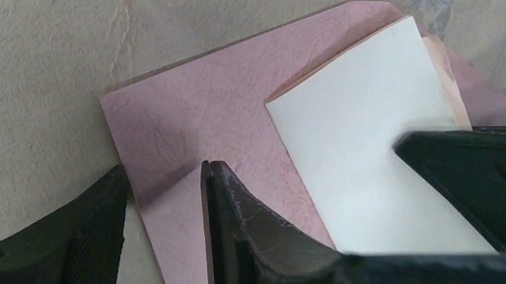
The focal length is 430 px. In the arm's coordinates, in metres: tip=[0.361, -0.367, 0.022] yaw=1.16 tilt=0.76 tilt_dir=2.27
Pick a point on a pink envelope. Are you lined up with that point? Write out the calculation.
Pink envelope: pixel (187, 116)
Spot straight below the gripper: (162, 160)
Error right in the picture: about 0.010 m
Error up in the picture: about 0.015 m
Picture right, in the arm's axes = (cos(yaw), sin(yaw)) = (cos(1.16), sin(1.16)) = (0.399, 0.917)
Picture up, in the arm's axes = (-sin(yaw), cos(yaw)) = (-0.917, 0.399)
Move = error right * picture right + error up * picture up = 0.010 * (0.399, 0.917) + 0.015 * (-0.917, 0.399) = (-0.010, 0.015) m
New position = tip + move = (0.361, -0.367) + (-0.010, 0.015) = (0.351, -0.352) m
Length of the move = sqrt((-0.010)^2 + 0.015^2) = 0.018 m
Lined up (within 0.02 m)? 0.018 < 0.02, so yes
